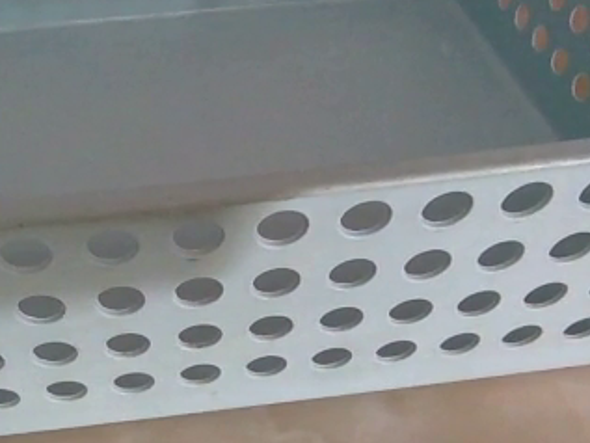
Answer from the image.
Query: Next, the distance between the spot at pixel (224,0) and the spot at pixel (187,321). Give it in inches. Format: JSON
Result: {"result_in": 7.9}
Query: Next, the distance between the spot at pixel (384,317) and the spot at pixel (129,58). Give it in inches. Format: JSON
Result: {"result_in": 6.8}
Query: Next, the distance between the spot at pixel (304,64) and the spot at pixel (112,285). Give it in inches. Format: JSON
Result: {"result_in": 6.9}
